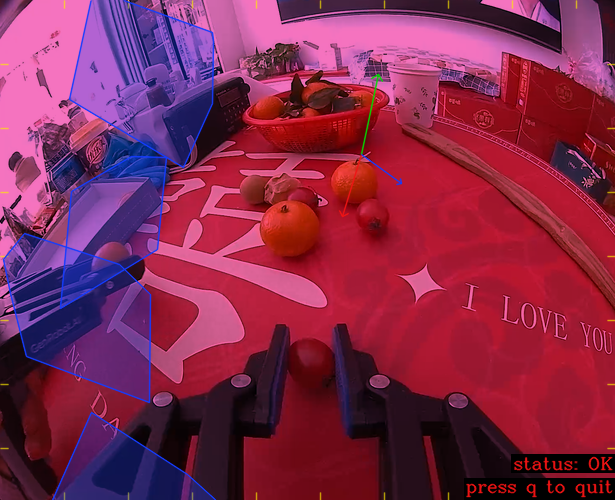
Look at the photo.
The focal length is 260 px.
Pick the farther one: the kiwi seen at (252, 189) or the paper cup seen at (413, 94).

paper cup

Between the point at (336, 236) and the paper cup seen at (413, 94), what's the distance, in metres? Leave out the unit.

0.228

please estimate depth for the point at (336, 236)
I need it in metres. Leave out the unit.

0.179

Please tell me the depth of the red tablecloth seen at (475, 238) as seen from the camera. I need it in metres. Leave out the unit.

0.156

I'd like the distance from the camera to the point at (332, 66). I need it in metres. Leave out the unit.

1.393

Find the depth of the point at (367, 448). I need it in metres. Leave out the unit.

0.087

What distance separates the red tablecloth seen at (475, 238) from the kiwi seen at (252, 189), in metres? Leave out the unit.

0.177

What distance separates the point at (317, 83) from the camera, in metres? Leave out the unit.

0.238

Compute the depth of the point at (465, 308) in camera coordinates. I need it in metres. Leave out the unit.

0.124

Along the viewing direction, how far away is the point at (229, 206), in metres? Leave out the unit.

0.229

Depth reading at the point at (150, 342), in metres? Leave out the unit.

0.143

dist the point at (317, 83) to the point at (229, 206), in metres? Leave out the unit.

0.163

